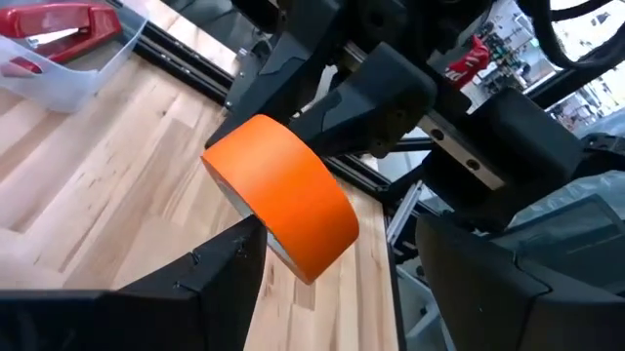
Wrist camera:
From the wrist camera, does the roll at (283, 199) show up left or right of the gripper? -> left
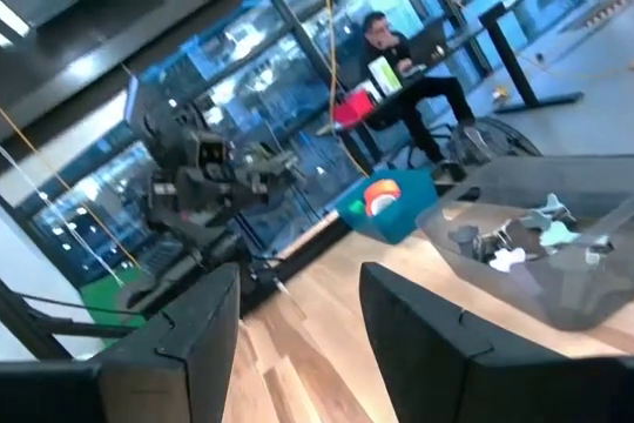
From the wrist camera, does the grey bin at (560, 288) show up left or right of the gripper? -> right
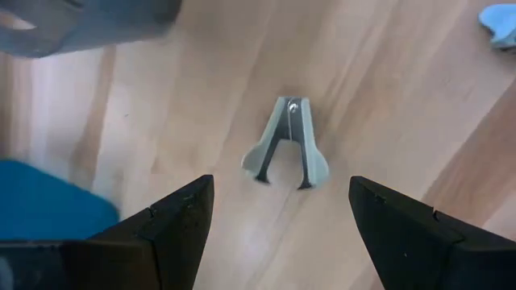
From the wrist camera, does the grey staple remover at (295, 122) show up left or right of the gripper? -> right
